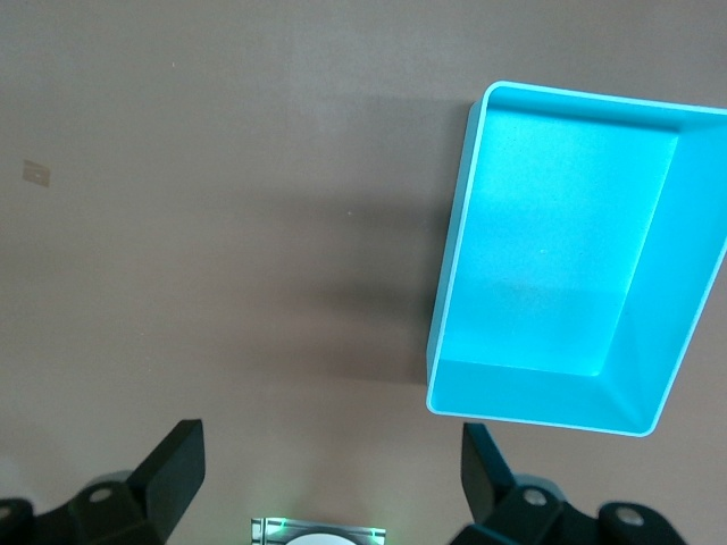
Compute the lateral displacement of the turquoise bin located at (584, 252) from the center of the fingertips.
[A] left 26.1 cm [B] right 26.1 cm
B
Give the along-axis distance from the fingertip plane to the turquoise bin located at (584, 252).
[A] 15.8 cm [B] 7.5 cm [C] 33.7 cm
C
